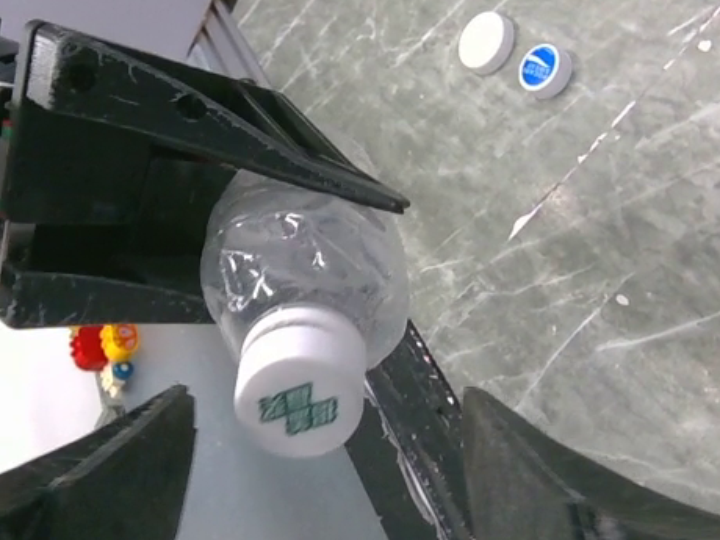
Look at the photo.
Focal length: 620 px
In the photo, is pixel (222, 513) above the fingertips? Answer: No.
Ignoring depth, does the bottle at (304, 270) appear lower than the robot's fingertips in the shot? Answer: No.
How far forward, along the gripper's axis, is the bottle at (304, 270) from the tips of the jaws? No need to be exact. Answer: 34 mm.
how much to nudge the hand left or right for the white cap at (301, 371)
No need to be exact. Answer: Left by 5 mm.
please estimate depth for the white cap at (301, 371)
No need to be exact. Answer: 134 mm.
